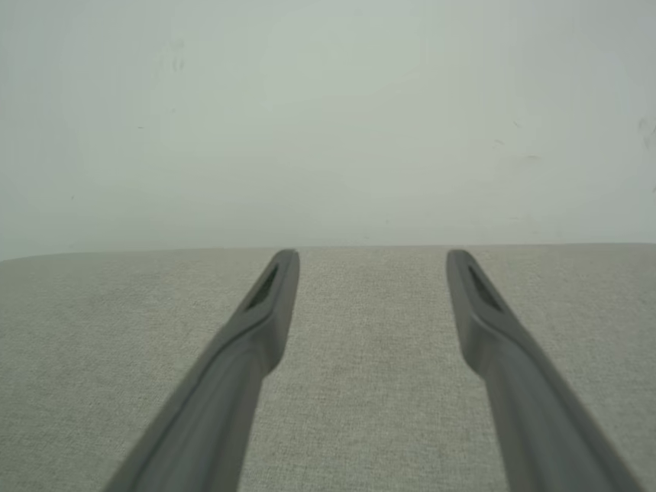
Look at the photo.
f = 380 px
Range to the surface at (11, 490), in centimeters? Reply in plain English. The distance from the camera to the surface at (11, 490) is 24.6 centimeters.
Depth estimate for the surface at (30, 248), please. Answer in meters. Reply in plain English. From the viewpoint of this photo, the surface at (30, 248) is 0.885 meters away.
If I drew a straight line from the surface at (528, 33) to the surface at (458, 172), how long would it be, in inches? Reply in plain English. The estimated distance from the surface at (458, 172) to the surface at (528, 33) is 8.4 inches.
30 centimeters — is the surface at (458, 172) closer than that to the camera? No.
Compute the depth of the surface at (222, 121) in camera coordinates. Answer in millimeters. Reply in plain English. The depth of the surface at (222, 121) is 635 millimeters.
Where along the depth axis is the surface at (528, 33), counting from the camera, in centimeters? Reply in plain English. Measured from the camera, the surface at (528, 33) is 47.2 centimeters away.
